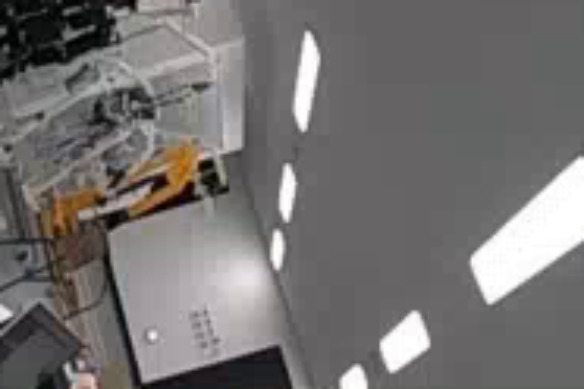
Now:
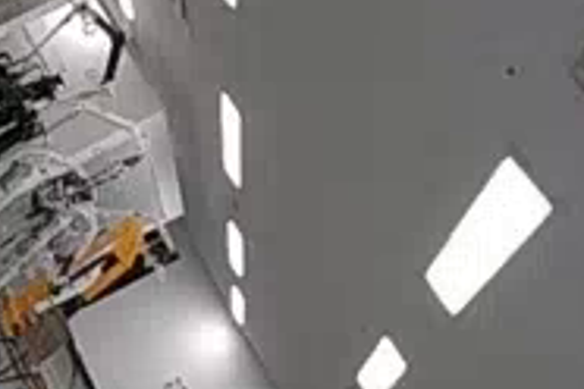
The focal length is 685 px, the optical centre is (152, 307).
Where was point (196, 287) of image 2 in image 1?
[240, 223]
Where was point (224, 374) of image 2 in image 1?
[250, 314]
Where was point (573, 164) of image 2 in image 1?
out of view
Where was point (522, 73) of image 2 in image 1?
out of view
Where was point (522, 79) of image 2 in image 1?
out of view
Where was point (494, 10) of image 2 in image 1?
out of view
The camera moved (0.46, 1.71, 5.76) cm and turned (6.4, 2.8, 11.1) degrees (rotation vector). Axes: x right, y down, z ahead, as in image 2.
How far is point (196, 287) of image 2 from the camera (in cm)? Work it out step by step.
In image 1: (240, 223)
Lens distortion: small
Without the rotation = (240, 223) rotated by (-6.4, -2.8, -11.1) degrees = (196, 288)
Parallax in y = 288 − 287 = 1 px, too small to triangulate
Estimated depth ≈ 886.9 cm
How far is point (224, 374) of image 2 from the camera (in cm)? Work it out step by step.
In image 1: (250, 314)
Lens distortion: small
Without the rotation = (250, 314) rotated by (-6.4, -2.8, -11.1) degrees = (224, 374)
Parallax in x = 224 − 224 = 0 px, too small to triangulate
Estimated depth ≈ 865.5 cm
